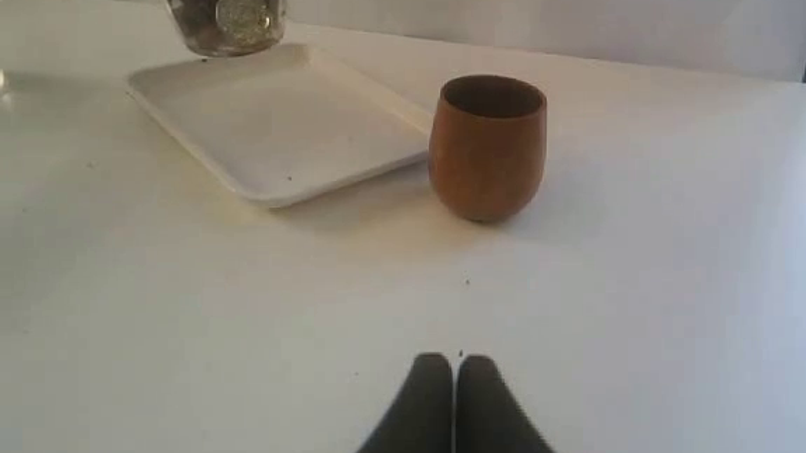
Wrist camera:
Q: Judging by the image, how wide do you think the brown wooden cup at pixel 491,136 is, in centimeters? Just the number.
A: 7.0
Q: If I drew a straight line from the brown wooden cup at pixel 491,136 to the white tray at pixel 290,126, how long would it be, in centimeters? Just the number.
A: 20.3
